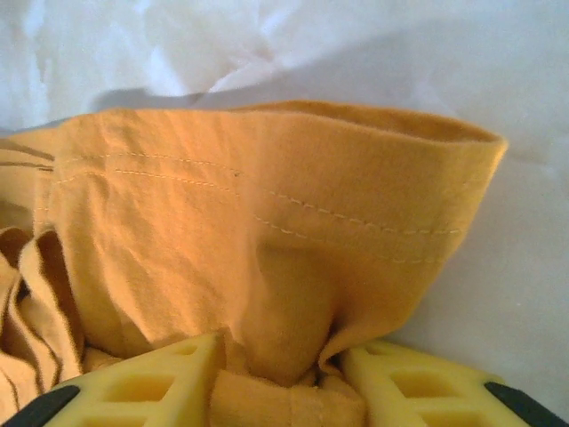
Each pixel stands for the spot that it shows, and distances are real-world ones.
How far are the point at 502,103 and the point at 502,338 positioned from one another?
0.048 meters

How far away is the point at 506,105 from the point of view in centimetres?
6.7

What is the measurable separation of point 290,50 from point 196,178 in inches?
1.68

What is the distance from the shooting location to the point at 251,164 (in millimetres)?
85

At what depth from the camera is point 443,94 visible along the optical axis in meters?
0.073

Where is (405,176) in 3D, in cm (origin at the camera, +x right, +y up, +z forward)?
(2.2, 0.8, 6.5)

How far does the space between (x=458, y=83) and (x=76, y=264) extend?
0.401ft

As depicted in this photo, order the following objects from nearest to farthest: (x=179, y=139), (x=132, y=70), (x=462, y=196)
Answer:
(x=462, y=196) → (x=179, y=139) → (x=132, y=70)

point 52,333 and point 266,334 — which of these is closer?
point 266,334

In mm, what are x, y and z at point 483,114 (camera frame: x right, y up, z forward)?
(40, 21, 70)

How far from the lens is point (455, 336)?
77mm

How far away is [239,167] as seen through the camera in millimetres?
90

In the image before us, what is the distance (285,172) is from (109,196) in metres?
0.069

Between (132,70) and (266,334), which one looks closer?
(266,334)

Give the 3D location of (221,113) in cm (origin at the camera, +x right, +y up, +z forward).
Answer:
(-1.7, 2.7, 9.3)

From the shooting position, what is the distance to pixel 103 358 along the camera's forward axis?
0.384 ft

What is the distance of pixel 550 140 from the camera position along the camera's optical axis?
0.212 ft

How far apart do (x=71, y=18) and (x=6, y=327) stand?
124 millimetres

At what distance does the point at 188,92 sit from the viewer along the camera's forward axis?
0.361ft

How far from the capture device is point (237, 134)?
0.089 m

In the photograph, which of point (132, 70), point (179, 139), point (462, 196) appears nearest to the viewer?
point (462, 196)

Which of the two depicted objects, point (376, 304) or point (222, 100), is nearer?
point (376, 304)

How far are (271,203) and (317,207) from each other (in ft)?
0.034
